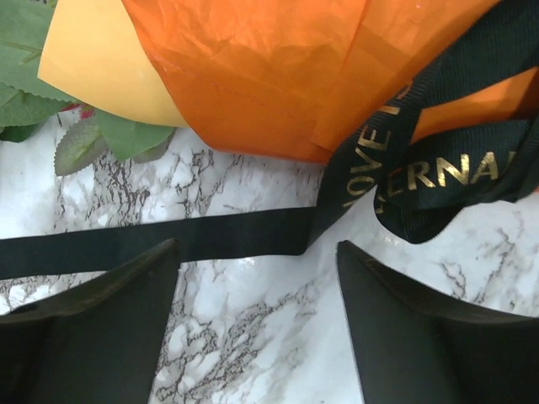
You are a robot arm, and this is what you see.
Prompt: Lateral offset, tool tip to the black ribbon strip @ (497, 50), in m? Number only. Use signs: + is left.
Response: -0.07

Prompt: From the camera, how far is the black ribbon strip @ (497, 50), in m? Number only.
Response: 0.09

